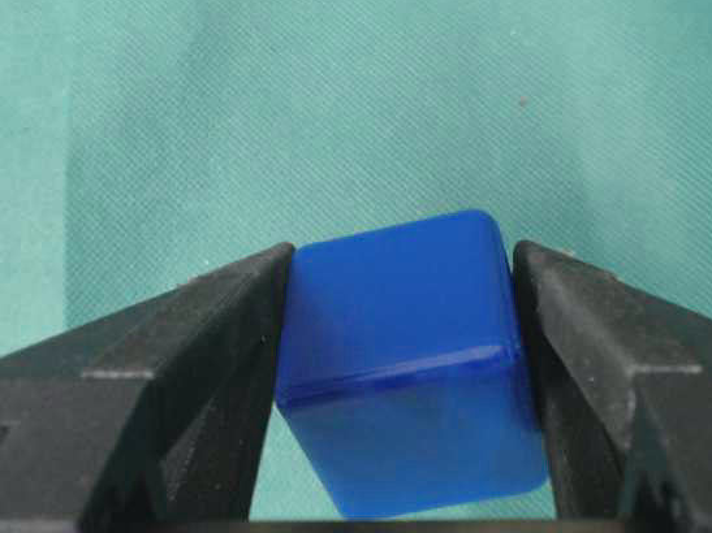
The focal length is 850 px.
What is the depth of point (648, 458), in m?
0.090
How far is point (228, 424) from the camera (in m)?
0.124
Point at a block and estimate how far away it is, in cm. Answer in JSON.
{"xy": [397, 356], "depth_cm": 12.9}
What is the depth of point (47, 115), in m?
0.231
